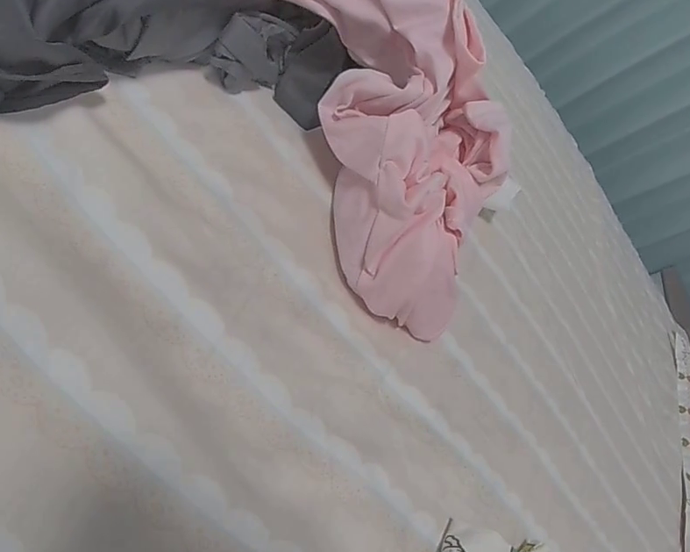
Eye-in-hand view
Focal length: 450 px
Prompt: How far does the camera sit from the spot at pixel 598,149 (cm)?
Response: 137.0

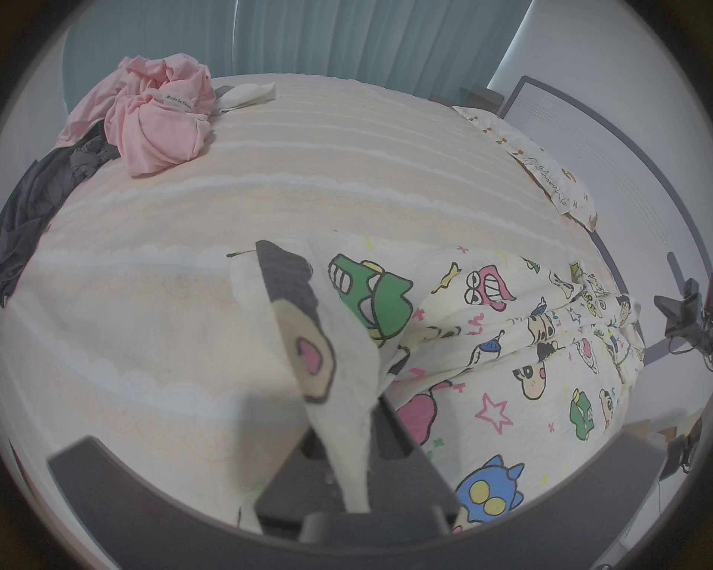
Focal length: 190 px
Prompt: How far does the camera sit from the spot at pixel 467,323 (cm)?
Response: 9.5

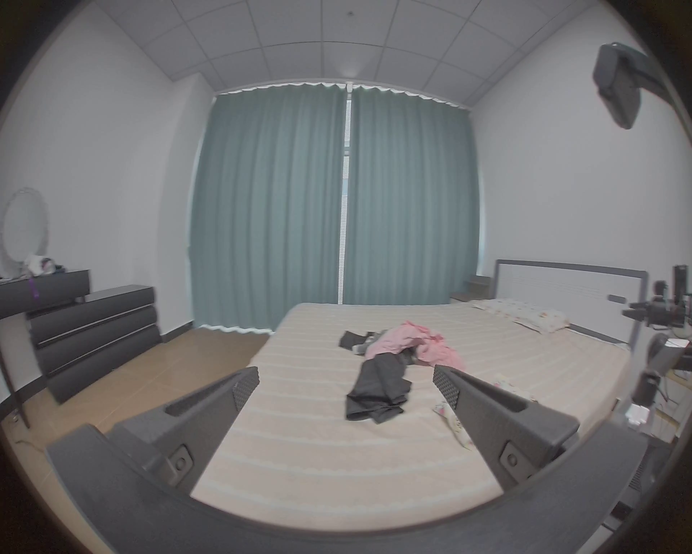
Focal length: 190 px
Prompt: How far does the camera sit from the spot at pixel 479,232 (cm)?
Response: 189.6

